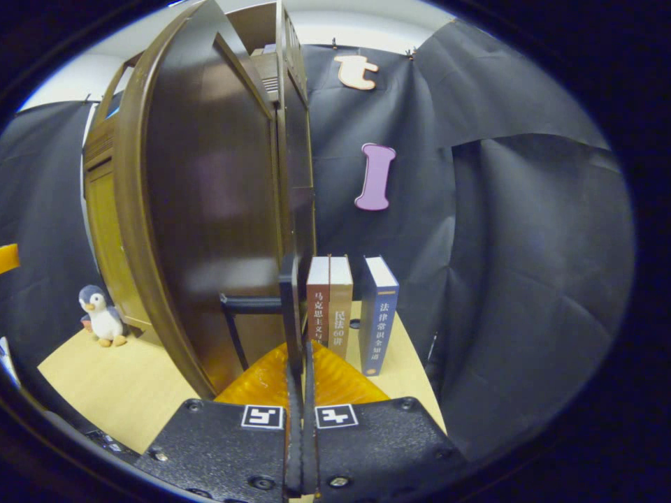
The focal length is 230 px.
Work out how far point [178, 201] is from the camera's viewpoint. Tell me briefly. Answer: The depth at point [178, 201] is 8.6 cm.
Is point [481, 311] less than 30 cm out from the lens? Answer yes or no. Answer: No
how far point [320, 263] from point [393, 375]
Use a full sentence. Answer: Point [393, 375] lies at a distance from point [320, 263] of about 34.7 cm.
